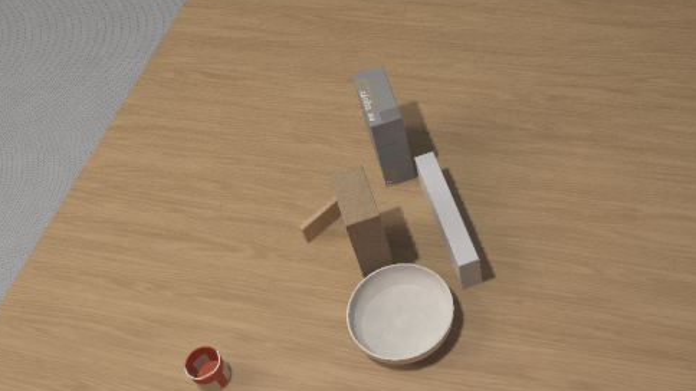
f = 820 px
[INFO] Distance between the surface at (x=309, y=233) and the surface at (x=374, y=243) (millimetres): 112
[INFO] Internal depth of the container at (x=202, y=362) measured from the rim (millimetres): 30
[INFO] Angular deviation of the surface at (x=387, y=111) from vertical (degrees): 90
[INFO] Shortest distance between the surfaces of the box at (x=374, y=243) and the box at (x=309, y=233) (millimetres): 28
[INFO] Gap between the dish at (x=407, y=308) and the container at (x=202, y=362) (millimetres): 128
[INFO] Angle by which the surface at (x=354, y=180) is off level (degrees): 0
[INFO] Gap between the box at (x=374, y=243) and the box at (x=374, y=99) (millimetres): 52
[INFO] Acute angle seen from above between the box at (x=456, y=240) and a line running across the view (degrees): 76
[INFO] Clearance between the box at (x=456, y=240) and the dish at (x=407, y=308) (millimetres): 17
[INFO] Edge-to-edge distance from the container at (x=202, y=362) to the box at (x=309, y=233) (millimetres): 158
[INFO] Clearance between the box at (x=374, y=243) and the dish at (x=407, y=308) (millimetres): 5
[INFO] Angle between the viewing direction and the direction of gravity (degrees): 39
